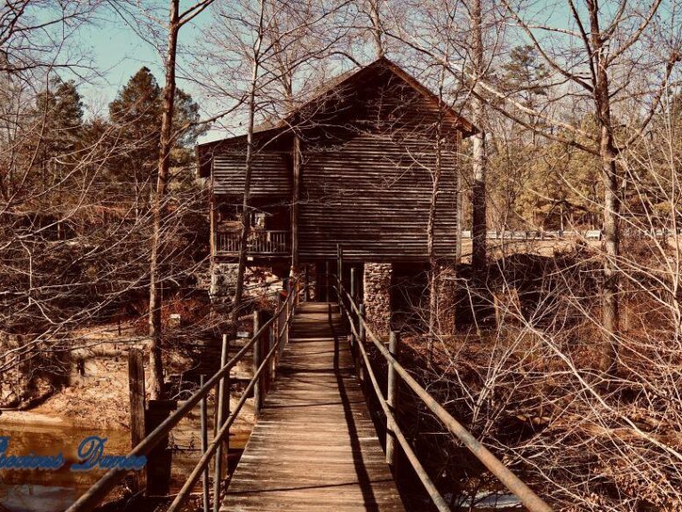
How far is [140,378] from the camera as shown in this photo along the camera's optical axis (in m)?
10.7

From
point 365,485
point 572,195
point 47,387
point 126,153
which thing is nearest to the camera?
point 365,485

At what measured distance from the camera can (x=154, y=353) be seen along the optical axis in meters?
13.6

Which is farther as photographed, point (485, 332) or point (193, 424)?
point (485, 332)

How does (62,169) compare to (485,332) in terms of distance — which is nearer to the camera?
(62,169)

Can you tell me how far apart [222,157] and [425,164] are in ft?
24.4

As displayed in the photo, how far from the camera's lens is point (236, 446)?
13.6 metres

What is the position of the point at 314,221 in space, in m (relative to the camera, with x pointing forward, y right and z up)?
(19.98, -0.95, 1.24)

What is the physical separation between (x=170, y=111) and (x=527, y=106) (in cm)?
871

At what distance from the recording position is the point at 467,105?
20347 mm

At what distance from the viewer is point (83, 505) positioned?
200cm

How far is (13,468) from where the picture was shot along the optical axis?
1277cm

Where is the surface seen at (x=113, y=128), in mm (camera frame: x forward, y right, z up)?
(7959, -3315, 1854)

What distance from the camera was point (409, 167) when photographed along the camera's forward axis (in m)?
18.4

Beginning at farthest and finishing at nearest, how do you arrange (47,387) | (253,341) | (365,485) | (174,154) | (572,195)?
(572,195) → (174,154) → (47,387) → (253,341) → (365,485)

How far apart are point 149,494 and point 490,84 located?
1250 centimetres

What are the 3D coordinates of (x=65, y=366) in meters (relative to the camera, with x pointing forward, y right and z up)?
(16.40, -8.29, -3.32)

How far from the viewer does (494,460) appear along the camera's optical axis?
7.80ft

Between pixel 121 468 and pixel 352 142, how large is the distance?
18530 mm

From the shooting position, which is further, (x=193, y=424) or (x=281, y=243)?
(x=281, y=243)

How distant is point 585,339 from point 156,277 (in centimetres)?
1095

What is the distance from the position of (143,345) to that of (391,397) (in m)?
11.5

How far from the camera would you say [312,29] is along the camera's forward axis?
16449mm
